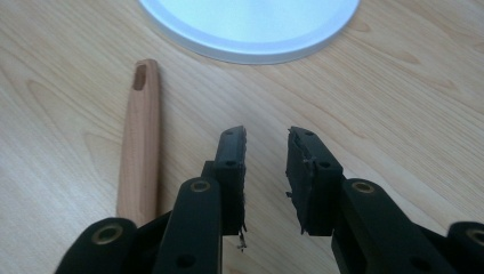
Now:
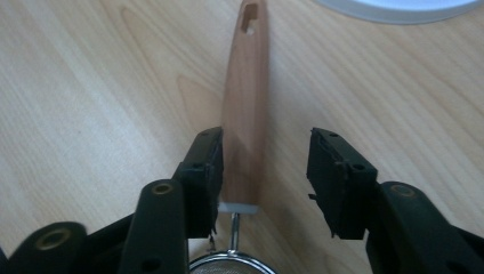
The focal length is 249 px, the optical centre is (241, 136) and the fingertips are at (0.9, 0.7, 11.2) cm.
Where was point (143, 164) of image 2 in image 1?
[50, 221]
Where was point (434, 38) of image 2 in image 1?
[300, 71]
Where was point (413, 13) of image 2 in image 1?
[279, 54]
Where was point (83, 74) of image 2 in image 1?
out of view
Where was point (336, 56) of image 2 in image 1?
[222, 96]
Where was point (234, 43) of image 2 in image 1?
[131, 99]
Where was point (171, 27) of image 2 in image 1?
[76, 92]
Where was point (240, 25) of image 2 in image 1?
[133, 84]
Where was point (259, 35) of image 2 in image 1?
[148, 90]
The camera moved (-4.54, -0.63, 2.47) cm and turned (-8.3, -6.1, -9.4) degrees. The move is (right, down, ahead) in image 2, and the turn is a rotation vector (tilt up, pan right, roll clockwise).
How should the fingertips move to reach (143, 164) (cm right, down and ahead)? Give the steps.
In image 1: (50, 221)
Lens distortion: small
With the camera's turn undone = (50, 221) rotated by (8.3, 6.1, 9.4) degrees = (86, 151)
Parallax in x = 86 - 143 = -57 px
Pixels from centre = 86 - 241 = -155 px
Depth = (focal length × move right - pixels from centre × move ahead) / parallax = (249 × (-4.54) - (-155) × 2.47) / (-57) = (-1130.46 - (-382.85)) / (-57) = -747.61 / (-57) = 13.1 cm
Right of the camera = (x - centre x) × depth / focal length = (143 - 241) × 13.1 / 249 = -5.2 cm
Down from the camera = (y - centre y) × depth / focal length = (164 - 136) × 13.1 / 249 = 1.5 cm
From the fingertips = (right, down, depth) - fingertips = (-5.2, 1.5, 13.1) - (0.9, 0.7, 11.2) = (-6.1, 0.8, 1.9) cm
Would the fingertips close on that exact spot? no
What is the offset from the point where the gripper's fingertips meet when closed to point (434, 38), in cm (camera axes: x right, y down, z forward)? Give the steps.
In image 1: (300, 71)
Lens distortion: small
With the camera's turn undone = (300, 71) rotated by (8.3, 6.1, 9.4) degrees = (346, 42)
Parallax in x = 346 - 434 = -88 px
Pixels from centre = 346 - 241 = 105 px
Depth = (focal length × move right - pixels from centre × move ahead) / parallax = (249 × (-4.54) - 105 × 2.47) / (-88) = (-1130.46 - 259.35) / (-88) = -1389.81 / (-88) = 15.8 cm
Right of the camera ≈ 12.4 cm
Down from the camera ≈ -6.3 cm
From the fingertips = (right, down, depth) - fingertips = (12.4, -6.3, 15.8) - (0.9, 0.7, 11.2) = (11.5, -7.0, 4.6) cm
Would the fingertips close on that exact spot? no
